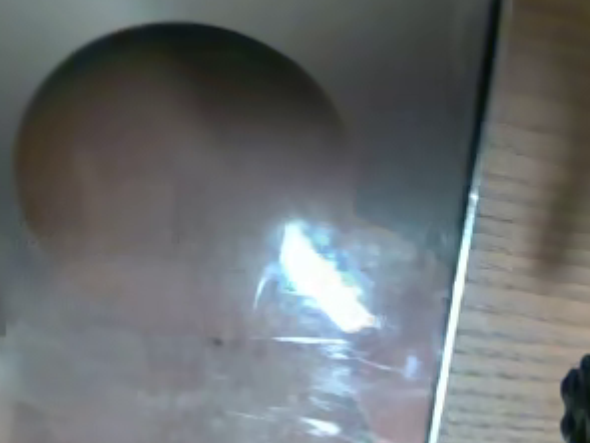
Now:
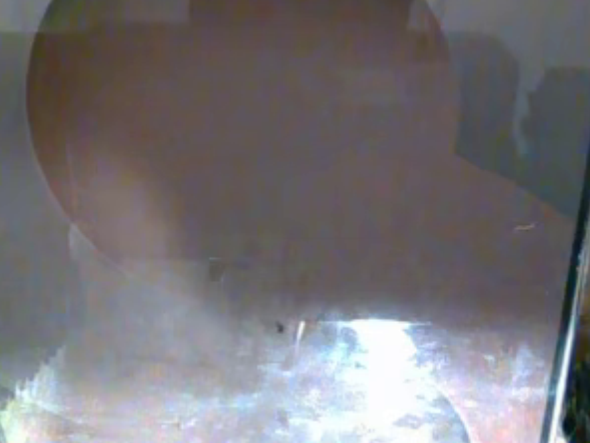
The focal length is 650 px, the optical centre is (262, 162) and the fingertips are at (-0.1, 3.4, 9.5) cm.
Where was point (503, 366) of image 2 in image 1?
[395, 373]
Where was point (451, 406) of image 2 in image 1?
[355, 403]
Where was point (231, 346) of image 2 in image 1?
[177, 356]
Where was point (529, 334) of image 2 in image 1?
[416, 350]
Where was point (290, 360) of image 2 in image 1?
[225, 367]
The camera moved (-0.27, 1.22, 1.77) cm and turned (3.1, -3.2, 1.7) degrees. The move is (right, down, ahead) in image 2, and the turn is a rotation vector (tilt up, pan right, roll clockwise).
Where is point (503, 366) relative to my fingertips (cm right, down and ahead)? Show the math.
In image 1: (395, 373)
Lens distortion: small
Corrected for the turn = (395, 373) rotated by (-3.1, 3.2, -1.7) degrees = (443, 411)
Shift in x = 443 − 503 = -60 px
Pixels from centre = 443 − 262 = 181 px
Depth = (focal length × move right − pixels from centre × move ahead) / shift = (650 × (-0.27) − 181 × 1.77) / (-60) = (-175.5 − 320.37) / (-60) = -495.87 / (-60) = 8.3 cm
Right of the camera = (x − centre x) × depth / focal length = (503 − 262) × 8.3 / 650 = 3.1 cm
Down from the camera = (y − centre y) × depth / focal length = (366 − 162) × 8.3 / 650 = 2.6 cm
Offset = (right, down, depth) − fingertips = (3.1, 2.6, 8.3) − (-0.1, 3.4, 9.5) = (3.2, -0.8, -1.2) cm
Would closing now pinch that exact spot? maybe
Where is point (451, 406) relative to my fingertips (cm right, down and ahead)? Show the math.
In image 1: (355, 403)
Lens distortion: small
Corrected for the turn = (355, 403) rotated by (-3.1, 3.2, -1.7) degrees = (403, 443)
Shift in x = 403 − 451 = -48 px
Pixels from centre = 403 − 262 = 141 px
Depth = (focal length × move right − pixels from centre × move ahead) / shift = (650 × (-0.27) − 141 × 1.77) / (-48) = (-175.5 − 249.57) / (-48) = -425.07 / (-48) = 8.9 cm
Right of the camera = (x − centre x) × depth / focal length = (451 − 262) × 8.9 / 650 = 2.6 cm
Down from the camera = (y − centre y) × depth / focal length = (406 − 162) × 8.9 / 650 = 3.3 cm
Offset = (right, down, depth) − fingertips = (2.6, 3.3, 8.9) − (-0.1, 3.4, 9.5) = (2.7, -0.1, -0.6) cm
Would closing now pinch that exact spot? maybe
